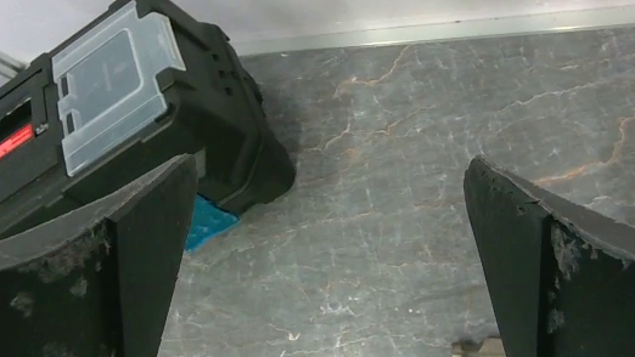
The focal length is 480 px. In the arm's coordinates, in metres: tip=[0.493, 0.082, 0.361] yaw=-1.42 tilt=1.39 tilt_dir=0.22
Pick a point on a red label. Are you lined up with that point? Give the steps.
Red label: pixel (22, 135)
Where the gripper would land if lowered straight down: (463, 294)
Offset right in the image ≈ -0.353 m
Offset up in the image ≈ 0.132 m
Image right, in the arm's axes = (cos(yaw), sin(yaw)) = (cos(-1.42), sin(-1.42)) = (0.150, -0.989)
Image up, in the arm's axes = (-sin(yaw), cos(yaw)) = (0.989, 0.150)
Move = offset right × image right + offset up × image up = -0.353 × (0.150, -0.989) + 0.132 × (0.989, 0.150) = (0.078, 0.369) m
Target = tip + move = (0.493, 0.082) + (0.078, 0.369) = (0.571, 0.451) m
Distance to move = √(0.078² + 0.369²) = 0.377 m
Lined up (within 0.02 m)? 0.377 ≥ 0.02, so no
